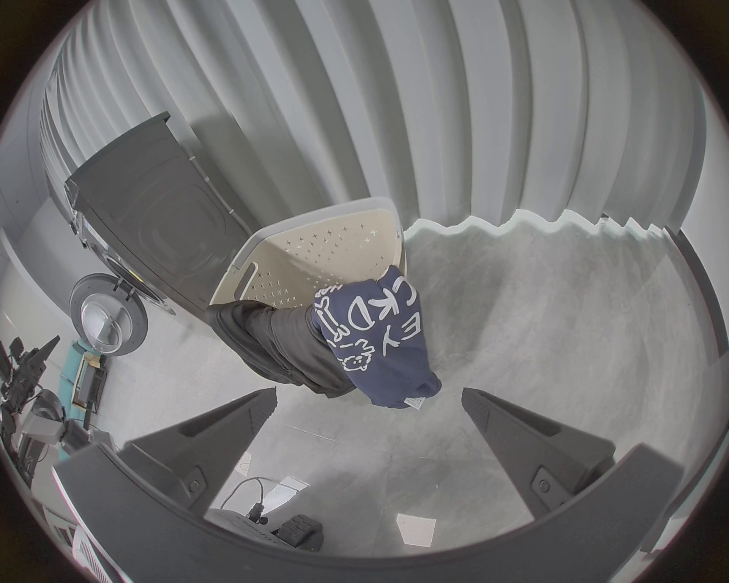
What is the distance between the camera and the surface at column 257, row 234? approx. 45.0 cm
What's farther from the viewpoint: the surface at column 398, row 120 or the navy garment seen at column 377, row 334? the surface at column 398, row 120
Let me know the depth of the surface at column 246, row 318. approx. 29.6 cm
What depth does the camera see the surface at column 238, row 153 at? approx. 61.1 cm
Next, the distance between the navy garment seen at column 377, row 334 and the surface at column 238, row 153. approx. 89.6 cm
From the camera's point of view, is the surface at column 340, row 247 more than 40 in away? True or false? false
